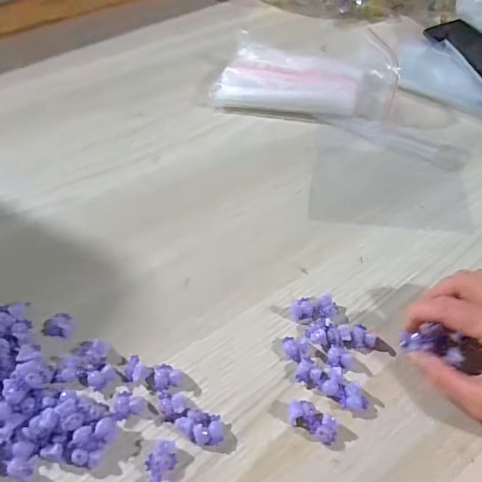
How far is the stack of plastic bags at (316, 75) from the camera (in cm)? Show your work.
Edge pixels: (222, 70), (397, 81)
Physical size ≈ 20.9 cm
Apparent size = √((397 − 222)² + (81 − 70)²) = 175 px
Focal length ≈ 450 px
Distance from the camera = focal length × physical size / apparent size = 450 × 20.9 / 175 = 53.7 cm
